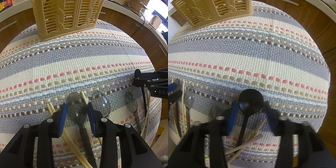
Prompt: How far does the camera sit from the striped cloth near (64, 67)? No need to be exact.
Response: 165 millimetres

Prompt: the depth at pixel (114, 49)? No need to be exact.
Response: 204 millimetres

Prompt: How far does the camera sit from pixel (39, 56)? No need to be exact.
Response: 162 millimetres

